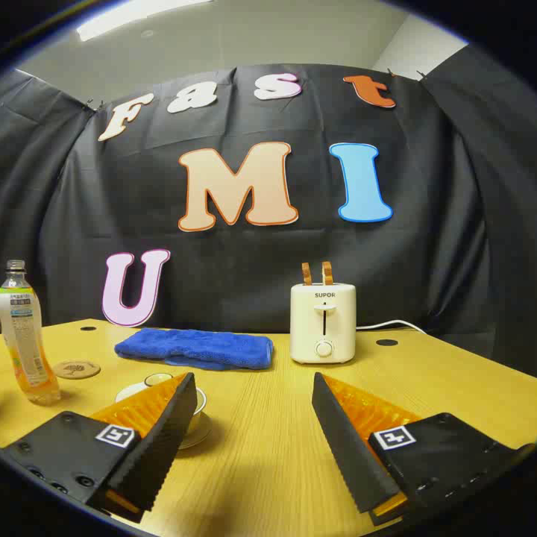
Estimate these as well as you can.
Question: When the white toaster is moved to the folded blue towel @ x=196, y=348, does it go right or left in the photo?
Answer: Left

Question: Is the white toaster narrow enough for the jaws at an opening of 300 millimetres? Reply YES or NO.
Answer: YES

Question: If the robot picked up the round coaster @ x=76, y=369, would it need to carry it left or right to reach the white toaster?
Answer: Right

